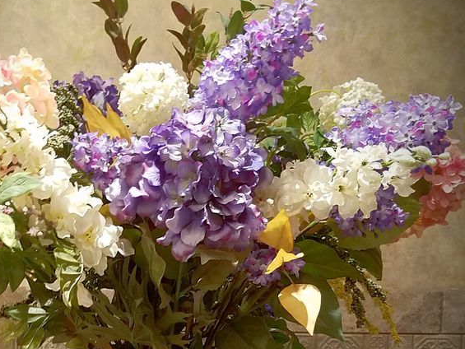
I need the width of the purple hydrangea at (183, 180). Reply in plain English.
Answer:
Around 18.7 centimetres, I'd say.
